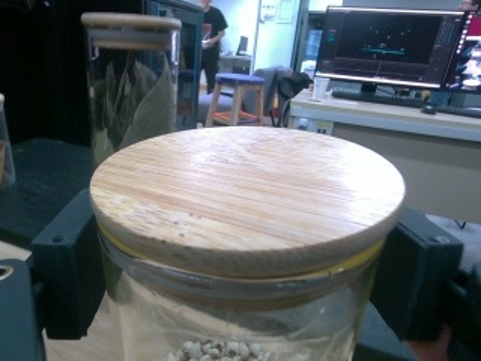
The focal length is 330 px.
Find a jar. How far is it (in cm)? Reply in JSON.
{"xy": [244, 230], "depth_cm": 5.5}
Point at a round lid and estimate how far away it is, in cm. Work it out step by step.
Location: (244, 202)
Opposite edges: (93, 202), (402, 202)
Apparent span = 402 - 93 = 309 px
True span ~ 6.0 cm
Depth = focal length * true span / apparent span = 330 * 6.0 / 309 = 6.4 cm
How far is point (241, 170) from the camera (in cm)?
7.7
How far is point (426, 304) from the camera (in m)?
0.071
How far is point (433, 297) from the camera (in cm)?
7.0
